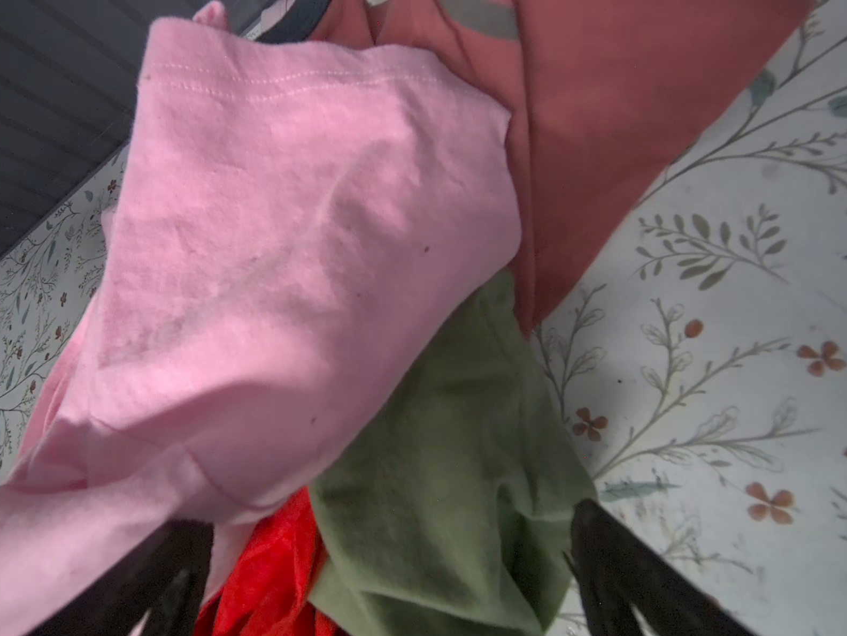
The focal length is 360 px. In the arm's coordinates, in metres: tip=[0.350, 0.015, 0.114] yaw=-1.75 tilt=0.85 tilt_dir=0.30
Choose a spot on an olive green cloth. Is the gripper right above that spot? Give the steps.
Olive green cloth: pixel (445, 500)
Going straight down, the gripper lands at: (429, 496)
Gap right in the image ≈ 0.005 m
Gap up in the image ≈ -0.001 m
Image right, in the arm's axes = (cos(yaw), sin(yaw)) = (cos(-1.75), sin(-1.75)) = (-0.178, -0.984)
Image up, in the arm's axes = (-sin(yaw), cos(yaw)) = (0.984, -0.178)
Move = gap right × image right + gap up × image up = 0.005 × (-0.178, -0.984) + (-0.001) × (0.984, -0.178) = (-0.002, -0.005) m
Target = tip + move = (0.350, 0.015) + (-0.002, -0.005) = (0.348, 0.010) m
Distance to move = √((-0.002)² + (-0.005)²) = 0.005 m
Lined up (within 0.02 m)? 0.005 < 0.02, so yes
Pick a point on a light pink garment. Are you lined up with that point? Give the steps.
Light pink garment: pixel (317, 215)
Going straight down, the gripper lands at: (429, 496)
Gap right in the image ≈ -0.026 m
Gap up in the image ≈ 0.087 m
Image right, in the arm's axes = (cos(yaw), sin(yaw)) = (cos(-1.75), sin(-1.75)) = (-0.178, -0.984)
Image up, in the arm's axes = (-sin(yaw), cos(yaw)) = (0.984, -0.178)
Move = gap right × image right + gap up × image up = -0.026 × (-0.178, -0.984) + 0.087 × (0.984, -0.178) = (0.090, 0.010) m
Target = tip + move = (0.350, 0.015) + (0.090, 0.010) = (0.440, 0.025) m
Distance to move = √(0.090² + 0.010²) = 0.091 m
Lined up (within 0.02 m)? 0.091 ≥ 0.02, so no
